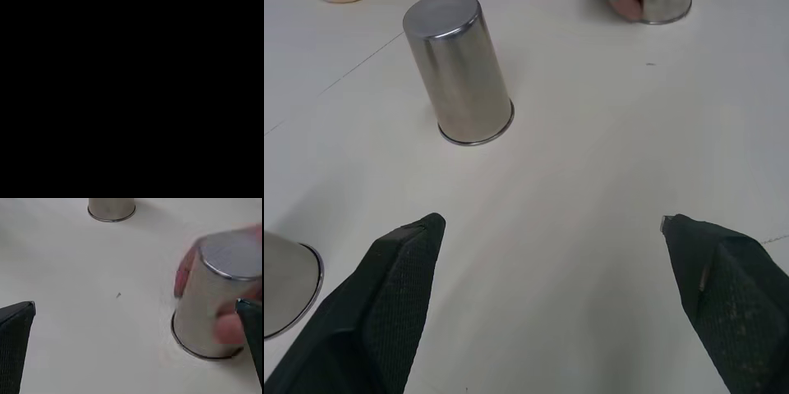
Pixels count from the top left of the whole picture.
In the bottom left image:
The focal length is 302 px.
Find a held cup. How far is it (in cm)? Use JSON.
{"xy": [221, 295], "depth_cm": 18.2}
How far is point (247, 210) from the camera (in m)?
0.355
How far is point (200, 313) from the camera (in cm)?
20.1
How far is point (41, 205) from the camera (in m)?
0.370
